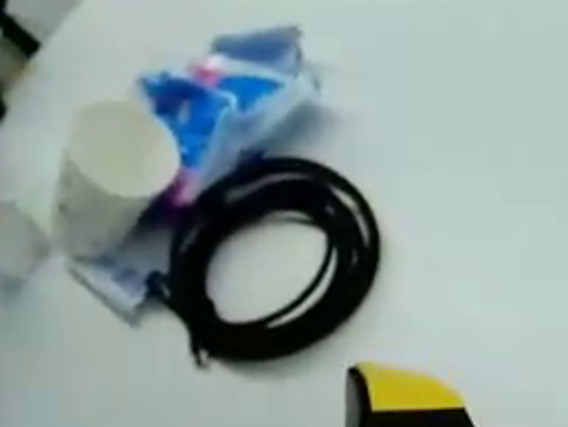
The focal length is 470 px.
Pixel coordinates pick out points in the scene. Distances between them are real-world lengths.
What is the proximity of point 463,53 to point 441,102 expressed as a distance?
1.54 inches

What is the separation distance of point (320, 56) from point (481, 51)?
0.118 meters

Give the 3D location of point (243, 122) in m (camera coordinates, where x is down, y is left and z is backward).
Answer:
(-0.048, 0.021, -0.243)

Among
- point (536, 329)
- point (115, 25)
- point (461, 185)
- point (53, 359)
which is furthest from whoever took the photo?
point (115, 25)

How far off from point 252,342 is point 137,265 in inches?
4.04

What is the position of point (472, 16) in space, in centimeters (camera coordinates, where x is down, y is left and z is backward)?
(-11.9, -12.9, -26.6)

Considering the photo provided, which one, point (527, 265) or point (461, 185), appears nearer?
point (527, 265)

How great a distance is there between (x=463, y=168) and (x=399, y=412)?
0.156 meters

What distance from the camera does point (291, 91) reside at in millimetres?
253

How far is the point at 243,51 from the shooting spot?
1.064 ft

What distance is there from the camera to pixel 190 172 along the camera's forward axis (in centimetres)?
25.2

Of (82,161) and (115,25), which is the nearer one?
(82,161)

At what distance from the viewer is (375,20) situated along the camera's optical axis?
30.9 centimetres

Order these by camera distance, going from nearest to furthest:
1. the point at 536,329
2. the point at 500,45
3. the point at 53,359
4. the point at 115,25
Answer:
the point at 536,329, the point at 500,45, the point at 53,359, the point at 115,25

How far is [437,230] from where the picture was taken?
0.213 meters

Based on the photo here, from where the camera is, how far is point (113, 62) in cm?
49.1

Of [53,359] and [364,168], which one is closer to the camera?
[364,168]

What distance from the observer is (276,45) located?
30.2cm

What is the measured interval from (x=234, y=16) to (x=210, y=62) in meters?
0.095

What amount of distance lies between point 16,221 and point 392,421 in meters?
0.329

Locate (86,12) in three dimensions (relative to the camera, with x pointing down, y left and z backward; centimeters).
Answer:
(-33.7, 31.6, -67.4)

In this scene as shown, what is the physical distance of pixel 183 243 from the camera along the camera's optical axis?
25.3cm

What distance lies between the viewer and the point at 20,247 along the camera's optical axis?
32.8 cm
